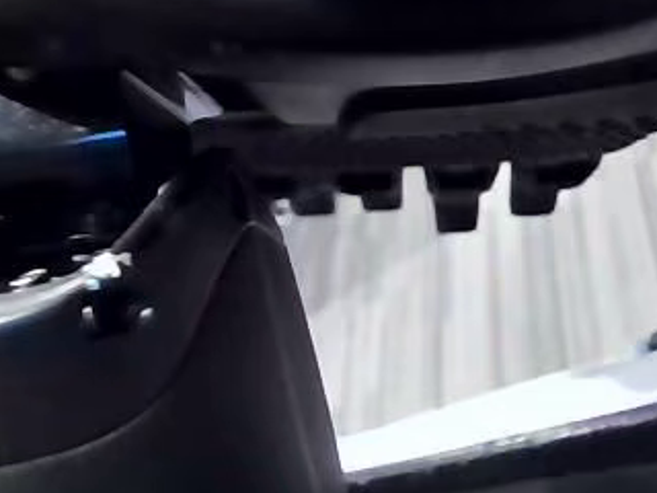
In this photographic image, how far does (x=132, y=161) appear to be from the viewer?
6.3 cm

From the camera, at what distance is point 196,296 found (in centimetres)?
6.1

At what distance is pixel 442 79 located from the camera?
2.65 inches

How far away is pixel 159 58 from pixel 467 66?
0.032 m

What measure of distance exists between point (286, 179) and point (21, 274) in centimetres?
3.4

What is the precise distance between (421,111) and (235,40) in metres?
0.023

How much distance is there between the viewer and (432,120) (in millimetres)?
74

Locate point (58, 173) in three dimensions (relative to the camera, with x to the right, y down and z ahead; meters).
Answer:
(-0.027, -0.007, 0.064)

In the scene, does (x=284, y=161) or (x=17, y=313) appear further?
(x=284, y=161)

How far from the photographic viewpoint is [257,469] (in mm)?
69

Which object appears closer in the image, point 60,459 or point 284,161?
point 60,459

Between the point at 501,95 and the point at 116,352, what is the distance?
50 millimetres

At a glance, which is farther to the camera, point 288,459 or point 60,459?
point 288,459

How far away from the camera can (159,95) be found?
0.217 ft

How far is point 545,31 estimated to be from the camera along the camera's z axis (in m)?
0.061

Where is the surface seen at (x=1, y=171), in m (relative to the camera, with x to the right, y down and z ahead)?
(-0.033, -0.008, 0.065)

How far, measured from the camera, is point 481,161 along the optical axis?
0.080m

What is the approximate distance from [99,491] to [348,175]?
0.048 m

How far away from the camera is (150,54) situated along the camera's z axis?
62 mm

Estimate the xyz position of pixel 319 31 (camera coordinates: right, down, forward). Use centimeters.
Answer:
(-0.1, -2.2, 6.3)
